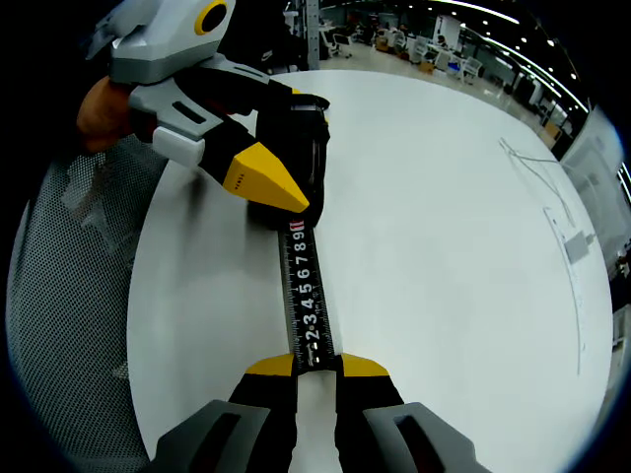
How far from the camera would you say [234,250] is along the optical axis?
0.157 meters

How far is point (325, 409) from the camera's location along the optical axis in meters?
0.107

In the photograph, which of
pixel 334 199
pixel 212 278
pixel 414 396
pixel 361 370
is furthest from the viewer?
pixel 334 199

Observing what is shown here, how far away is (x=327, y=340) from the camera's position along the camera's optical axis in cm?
10.9

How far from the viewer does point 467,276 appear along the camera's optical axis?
13.8 cm

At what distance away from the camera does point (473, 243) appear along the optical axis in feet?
0.489

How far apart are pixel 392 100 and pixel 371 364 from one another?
1.120 feet

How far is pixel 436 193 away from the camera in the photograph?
0.557 feet

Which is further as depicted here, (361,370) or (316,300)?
(316,300)

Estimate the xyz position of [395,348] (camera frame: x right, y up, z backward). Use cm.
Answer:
(5.2, -6.5, -12.2)

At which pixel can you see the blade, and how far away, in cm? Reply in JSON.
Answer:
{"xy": [304, 285], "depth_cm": 12.1}

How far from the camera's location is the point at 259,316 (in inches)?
5.31

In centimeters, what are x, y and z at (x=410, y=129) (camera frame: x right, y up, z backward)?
(11.6, 15.3, -21.1)

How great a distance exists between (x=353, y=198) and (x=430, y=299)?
10.2 cm

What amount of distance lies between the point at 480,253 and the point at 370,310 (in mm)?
117

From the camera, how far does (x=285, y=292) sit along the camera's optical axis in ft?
0.426

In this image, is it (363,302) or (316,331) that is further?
(363,302)

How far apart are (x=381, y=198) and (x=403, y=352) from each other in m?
0.123
